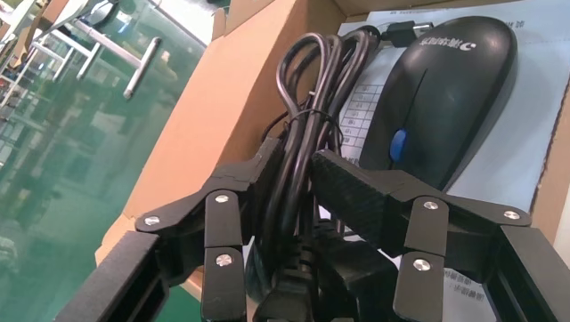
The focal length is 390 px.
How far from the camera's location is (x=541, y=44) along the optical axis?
0.674ft

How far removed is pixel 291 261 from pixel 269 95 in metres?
0.19

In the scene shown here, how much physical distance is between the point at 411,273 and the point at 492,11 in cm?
20.3

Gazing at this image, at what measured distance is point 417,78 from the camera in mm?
219

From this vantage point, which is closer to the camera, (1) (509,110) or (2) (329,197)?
(2) (329,197)

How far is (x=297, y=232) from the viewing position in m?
0.15

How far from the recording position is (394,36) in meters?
0.27

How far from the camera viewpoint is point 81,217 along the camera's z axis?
243.2 cm

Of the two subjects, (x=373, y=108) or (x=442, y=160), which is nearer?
(x=442, y=160)

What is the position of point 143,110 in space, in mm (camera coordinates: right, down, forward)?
(-938, -334, 2507)

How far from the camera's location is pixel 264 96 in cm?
29.5

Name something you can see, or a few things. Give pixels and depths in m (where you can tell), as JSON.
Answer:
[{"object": "bundled black cable", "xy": [311, 95]}, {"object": "black mouse", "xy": [439, 95], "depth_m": 0.208}]

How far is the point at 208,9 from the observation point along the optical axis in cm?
237.7

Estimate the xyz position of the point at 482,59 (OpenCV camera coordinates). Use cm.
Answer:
(10.1, -5.3, 20.2)

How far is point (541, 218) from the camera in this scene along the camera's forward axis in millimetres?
162

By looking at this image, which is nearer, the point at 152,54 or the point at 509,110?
the point at 509,110

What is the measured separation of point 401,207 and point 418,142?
10.3cm

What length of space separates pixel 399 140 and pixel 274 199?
0.10 meters
